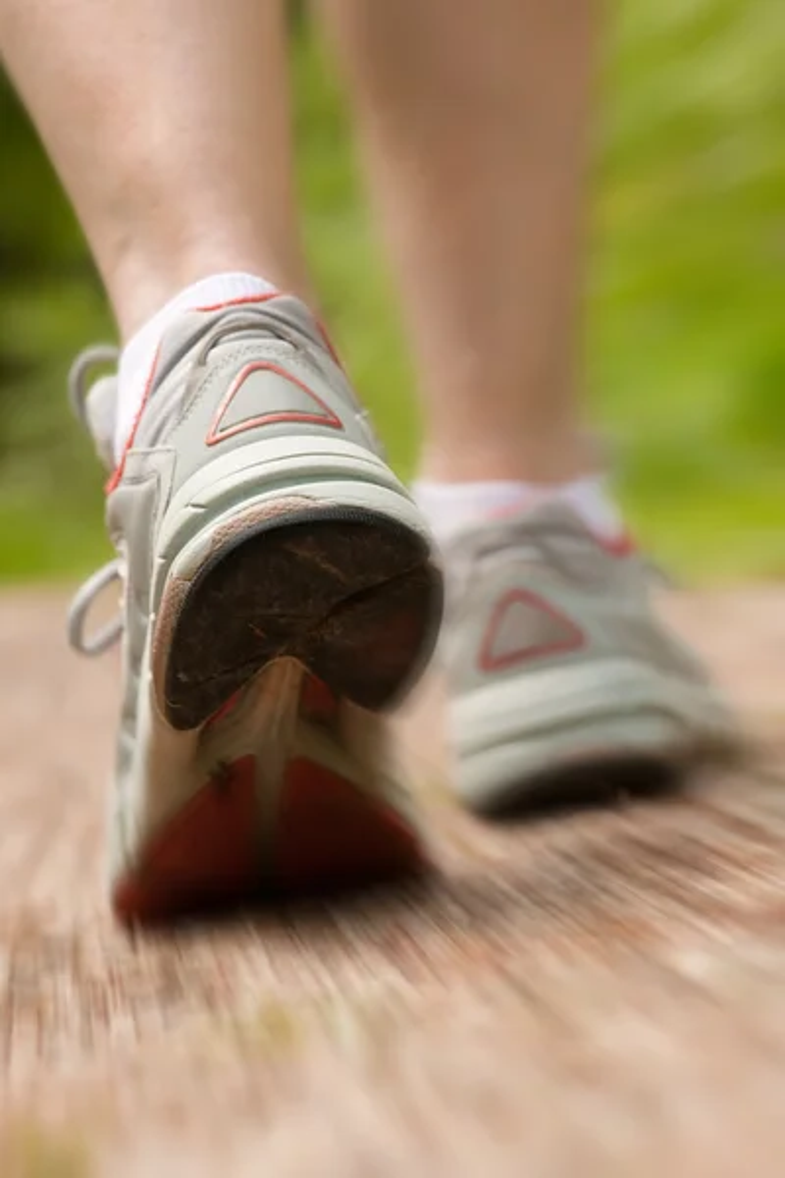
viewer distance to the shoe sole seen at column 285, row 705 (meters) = 0.692
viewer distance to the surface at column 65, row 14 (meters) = 0.712
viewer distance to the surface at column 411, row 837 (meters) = 0.744
